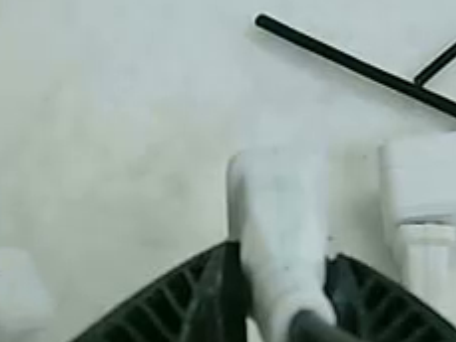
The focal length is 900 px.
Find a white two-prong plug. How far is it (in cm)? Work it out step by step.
Pixel: (269, 225)
Edge pixels: (242, 262), (325, 258)
Apparent span = √((325 − 242)² + (262 − 258)²) = 83 px
Physical span ≈ 1.3 cm
Distance = focal length × physical span ÷ apparent span = 900 × 1.3 ÷ 83 = 14.1 cm
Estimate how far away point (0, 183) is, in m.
0.26
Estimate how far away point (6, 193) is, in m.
0.25
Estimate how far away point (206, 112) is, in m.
0.26
